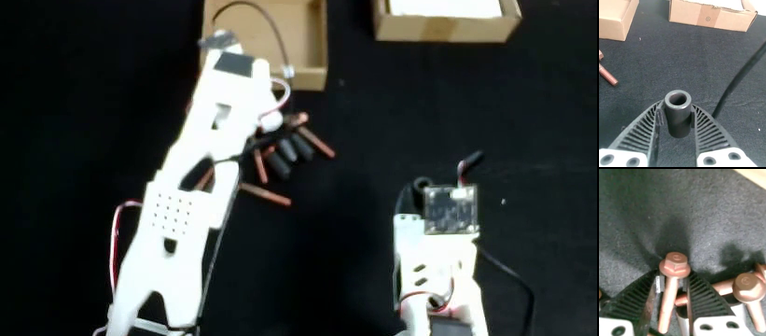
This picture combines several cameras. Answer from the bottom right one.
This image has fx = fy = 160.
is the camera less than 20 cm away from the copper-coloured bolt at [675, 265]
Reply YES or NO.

YES.

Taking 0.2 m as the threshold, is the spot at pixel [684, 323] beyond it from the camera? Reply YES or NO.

NO.

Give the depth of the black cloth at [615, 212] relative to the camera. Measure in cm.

10.4 cm.

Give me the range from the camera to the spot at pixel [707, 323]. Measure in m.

0.077 m.

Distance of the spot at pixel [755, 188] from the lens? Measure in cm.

10.1 cm.

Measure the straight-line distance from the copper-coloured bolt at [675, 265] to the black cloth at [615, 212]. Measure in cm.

5.1 cm.

